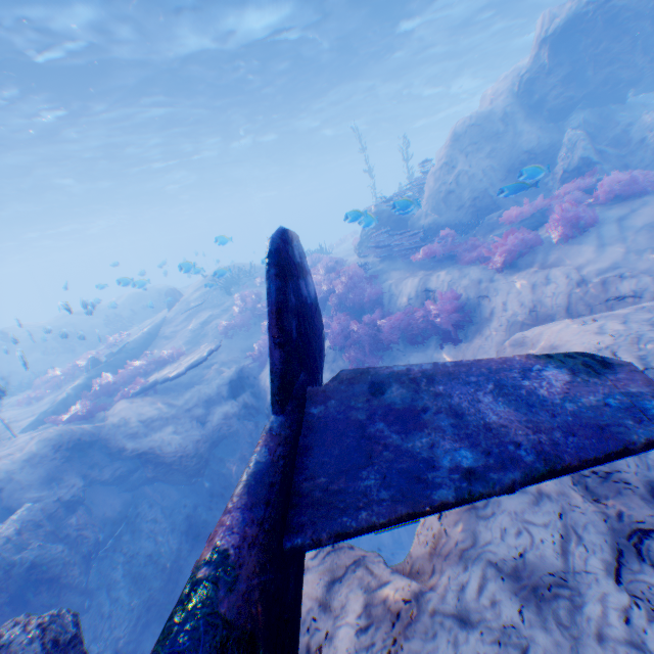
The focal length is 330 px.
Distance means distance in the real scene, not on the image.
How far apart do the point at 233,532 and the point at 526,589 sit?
2.18 m

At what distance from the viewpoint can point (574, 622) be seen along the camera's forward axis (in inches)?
84.7

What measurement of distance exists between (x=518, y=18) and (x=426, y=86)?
8.44 meters

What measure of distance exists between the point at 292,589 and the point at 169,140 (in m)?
29.2

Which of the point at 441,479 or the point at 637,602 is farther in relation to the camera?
the point at 637,602

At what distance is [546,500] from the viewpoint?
285 cm

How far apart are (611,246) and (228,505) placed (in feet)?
30.2

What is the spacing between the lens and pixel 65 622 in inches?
115

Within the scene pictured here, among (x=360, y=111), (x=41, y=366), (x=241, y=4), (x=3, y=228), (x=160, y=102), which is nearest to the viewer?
(x=241, y=4)

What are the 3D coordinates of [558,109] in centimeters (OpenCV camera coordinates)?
(881, -826, 1245)

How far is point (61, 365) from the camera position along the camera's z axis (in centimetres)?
2112

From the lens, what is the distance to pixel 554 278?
25.3ft

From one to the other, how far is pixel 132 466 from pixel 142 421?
138cm

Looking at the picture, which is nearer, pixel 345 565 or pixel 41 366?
pixel 345 565

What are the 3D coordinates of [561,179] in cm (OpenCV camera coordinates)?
(768, -484, 1071)

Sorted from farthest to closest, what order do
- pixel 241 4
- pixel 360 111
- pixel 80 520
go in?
pixel 360 111 → pixel 241 4 → pixel 80 520

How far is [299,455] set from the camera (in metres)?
2.37

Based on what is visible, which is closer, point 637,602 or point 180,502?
point 637,602

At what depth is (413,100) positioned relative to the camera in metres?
31.7

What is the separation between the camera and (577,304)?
6.98 meters

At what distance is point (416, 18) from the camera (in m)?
17.8

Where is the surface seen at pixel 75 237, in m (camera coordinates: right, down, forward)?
(-37.46, -13.30, 48.62)

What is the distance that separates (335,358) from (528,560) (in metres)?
8.51
